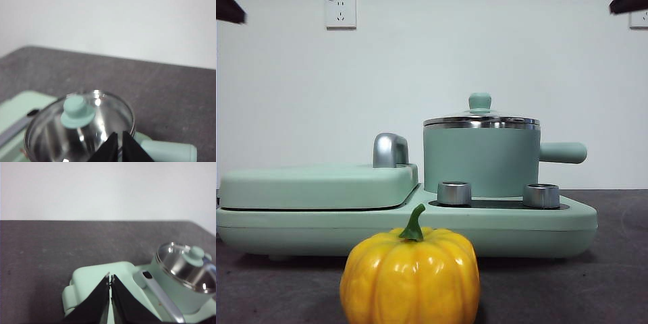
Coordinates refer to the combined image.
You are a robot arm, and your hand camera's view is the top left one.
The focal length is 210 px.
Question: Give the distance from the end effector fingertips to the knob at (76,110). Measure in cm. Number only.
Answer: 16.8

